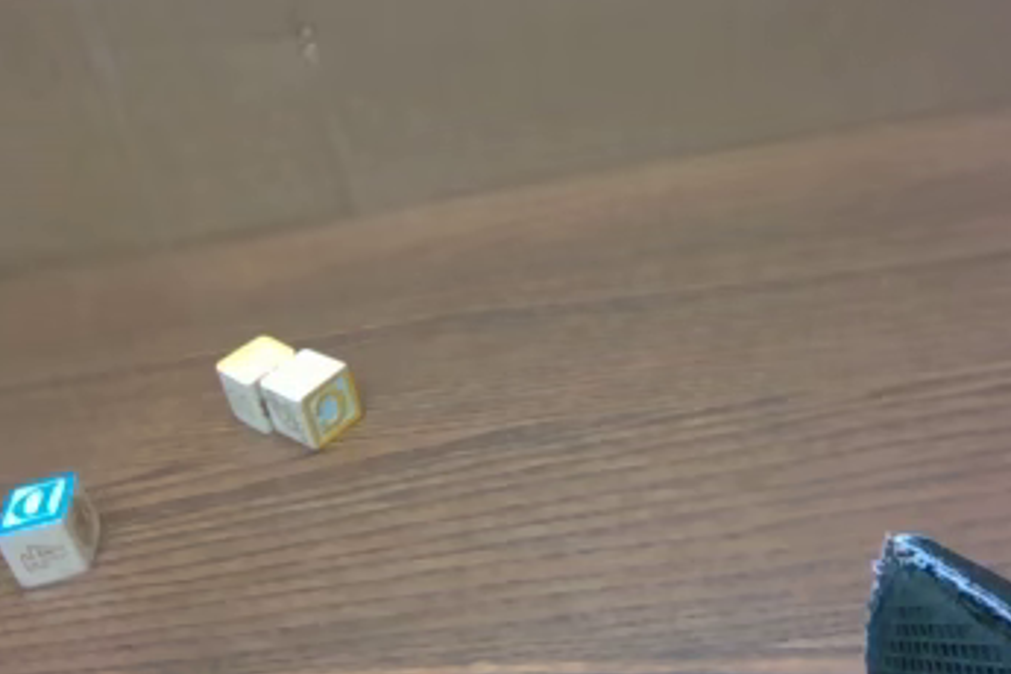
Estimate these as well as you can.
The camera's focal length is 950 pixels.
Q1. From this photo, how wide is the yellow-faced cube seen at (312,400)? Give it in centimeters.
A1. Around 4.3 centimeters, I'd say.

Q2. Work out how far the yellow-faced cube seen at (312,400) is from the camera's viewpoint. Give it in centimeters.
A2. Roughly 41.4 centimeters.

